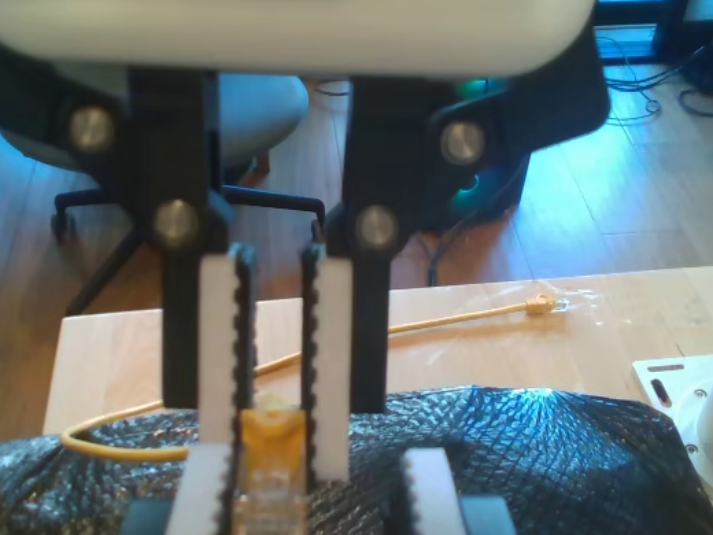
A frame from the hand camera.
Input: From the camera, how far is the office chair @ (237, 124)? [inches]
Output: 55 inches
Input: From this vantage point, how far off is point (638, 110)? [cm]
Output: 240 centimeters
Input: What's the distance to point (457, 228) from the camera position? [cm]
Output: 200 centimeters
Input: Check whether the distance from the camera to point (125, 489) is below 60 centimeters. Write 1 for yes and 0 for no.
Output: 1
